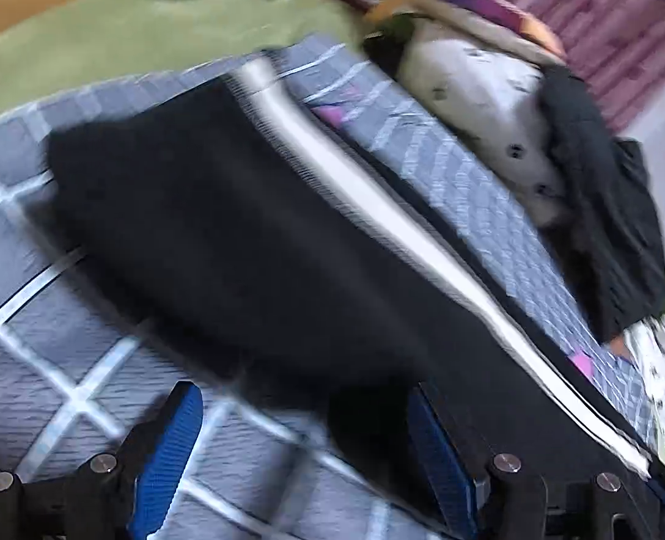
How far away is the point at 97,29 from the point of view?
222 millimetres

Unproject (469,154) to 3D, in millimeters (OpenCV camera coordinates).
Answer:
(216, -183, 547)

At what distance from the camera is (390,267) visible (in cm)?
23.0

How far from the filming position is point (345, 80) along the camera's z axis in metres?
0.46

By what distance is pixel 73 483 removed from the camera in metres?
0.06

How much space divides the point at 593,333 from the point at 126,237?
710mm

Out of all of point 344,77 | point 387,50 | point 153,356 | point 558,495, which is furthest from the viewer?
point 387,50

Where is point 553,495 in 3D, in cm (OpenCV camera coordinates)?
(5.2, 5.1, 6.4)

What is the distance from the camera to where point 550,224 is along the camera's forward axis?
24.23 inches

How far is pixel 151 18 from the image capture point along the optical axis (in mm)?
288

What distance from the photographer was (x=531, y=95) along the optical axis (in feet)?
1.77

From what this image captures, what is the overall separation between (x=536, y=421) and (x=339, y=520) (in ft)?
0.68

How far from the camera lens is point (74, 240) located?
0.408 feet

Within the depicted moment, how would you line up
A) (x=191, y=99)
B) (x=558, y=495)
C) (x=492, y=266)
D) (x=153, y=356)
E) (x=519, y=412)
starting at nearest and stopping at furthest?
1. (x=558, y=495)
2. (x=153, y=356)
3. (x=191, y=99)
4. (x=519, y=412)
5. (x=492, y=266)

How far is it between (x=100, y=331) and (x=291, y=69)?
0.38 m

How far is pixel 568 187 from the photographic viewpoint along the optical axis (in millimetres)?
573

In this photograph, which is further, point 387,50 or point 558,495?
point 387,50

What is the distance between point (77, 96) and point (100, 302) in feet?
0.42

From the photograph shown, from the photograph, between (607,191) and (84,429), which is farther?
(607,191)

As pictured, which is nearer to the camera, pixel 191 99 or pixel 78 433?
pixel 78 433

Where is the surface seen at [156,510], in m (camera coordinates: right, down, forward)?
(-0.039, 0.054, 0.065)

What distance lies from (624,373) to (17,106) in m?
0.96

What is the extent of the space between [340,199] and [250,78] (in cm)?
10.7
